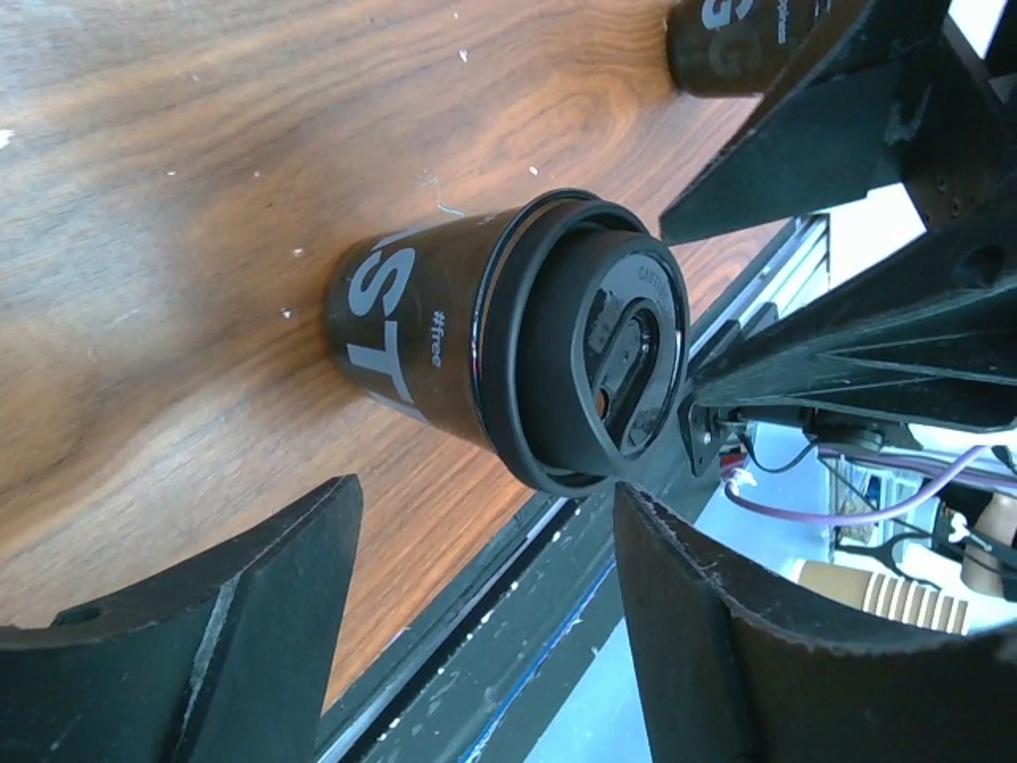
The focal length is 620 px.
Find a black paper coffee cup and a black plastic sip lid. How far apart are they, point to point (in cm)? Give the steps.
Black paper coffee cup: at (520, 329), depth ≈ 16.1 cm
Black plastic sip lid: at (595, 361), depth ≈ 16.7 cm
Gap across the image ≈ 2.2 cm
Depth gap = 16.7 - 16.1 = 0.6 cm
Straight-line distance = √(gap across the image² + depth gap²) = √(2.2² + 0.6²) = 2.3 cm
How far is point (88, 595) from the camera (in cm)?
18.1
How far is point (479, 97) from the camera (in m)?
0.27
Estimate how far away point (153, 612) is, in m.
0.07
